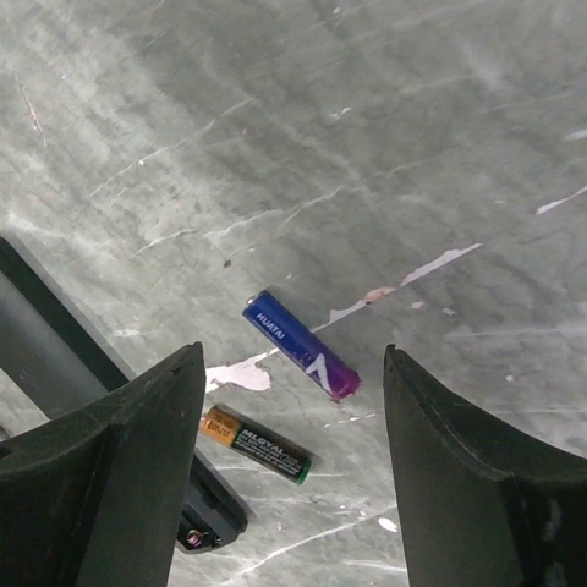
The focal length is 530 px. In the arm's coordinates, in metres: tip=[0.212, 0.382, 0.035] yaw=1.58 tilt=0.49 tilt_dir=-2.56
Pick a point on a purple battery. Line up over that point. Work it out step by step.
Purple battery: pixel (268, 314)
Where the gripper would land: (307, 330)
Offset right in the picture ≈ -0.012 m
Offset up in the picture ≈ 0.004 m
Picture right, in the arm's axes = (cos(yaw), sin(yaw)) = (cos(1.58), sin(1.58)) = (-0.009, 1.000)
Picture up, in the arm's axes = (-sin(yaw), cos(yaw)) = (-1.000, -0.009)
Move = offset right * picture right + offset up * picture up = -0.012 * (-0.009, 1.000) + 0.004 * (-1.000, -0.009) = (-0.004, -0.012) m
New position = tip + move = (0.212, 0.382) + (-0.004, -0.012) = (0.208, 0.370) m
Length of the move = sqrt((-0.004)^2 + (-0.012)^2) = 0.013 m
Lined up to begin with (within 0.02 m)? 0.013 < 0.02, so yes
